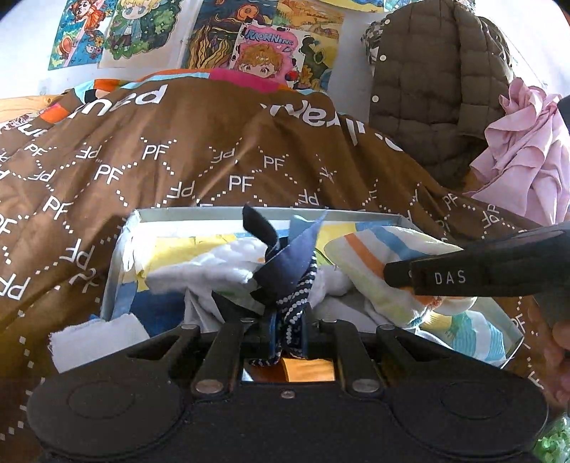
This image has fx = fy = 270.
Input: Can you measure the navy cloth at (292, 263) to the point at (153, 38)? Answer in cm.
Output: The distance is about 92.9 centimeters.
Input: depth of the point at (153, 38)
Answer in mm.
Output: Roughly 584 millimeters.
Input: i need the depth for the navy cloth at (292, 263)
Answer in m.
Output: Close to 0.136 meters.
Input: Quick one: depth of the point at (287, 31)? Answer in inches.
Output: That's 27.2 inches.
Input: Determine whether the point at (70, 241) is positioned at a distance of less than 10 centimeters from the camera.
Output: Nope
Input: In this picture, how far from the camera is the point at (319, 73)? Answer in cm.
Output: I'd say 80.0 centimeters.
